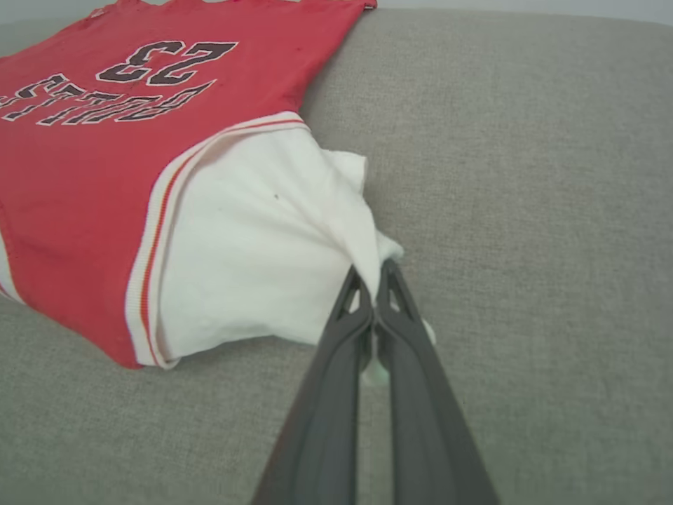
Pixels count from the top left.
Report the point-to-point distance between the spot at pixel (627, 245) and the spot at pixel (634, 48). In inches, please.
9.1 inches

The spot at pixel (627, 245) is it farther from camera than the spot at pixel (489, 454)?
Yes

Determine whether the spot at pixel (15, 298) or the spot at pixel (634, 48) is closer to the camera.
The spot at pixel (15, 298)

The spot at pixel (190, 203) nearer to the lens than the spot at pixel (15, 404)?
Yes

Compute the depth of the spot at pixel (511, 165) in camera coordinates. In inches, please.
7.6 inches

